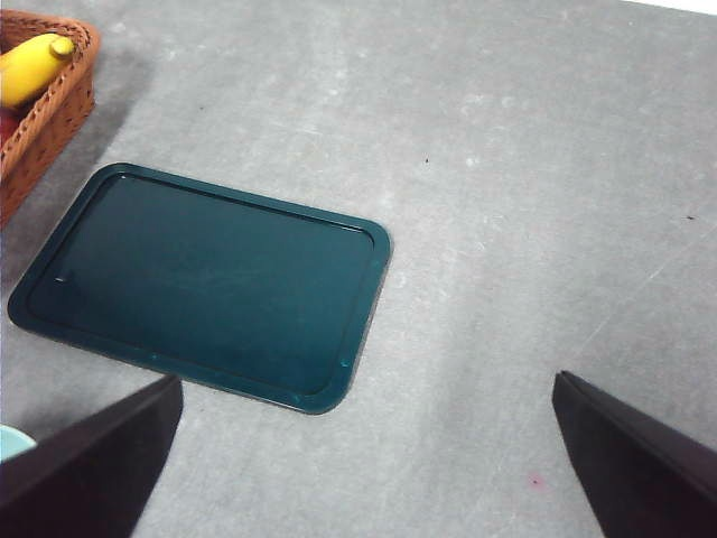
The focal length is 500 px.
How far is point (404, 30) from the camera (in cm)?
55.5
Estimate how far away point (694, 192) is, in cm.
44.4
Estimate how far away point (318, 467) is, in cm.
33.4
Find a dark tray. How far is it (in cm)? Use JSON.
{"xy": [207, 281], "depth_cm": 39.9}
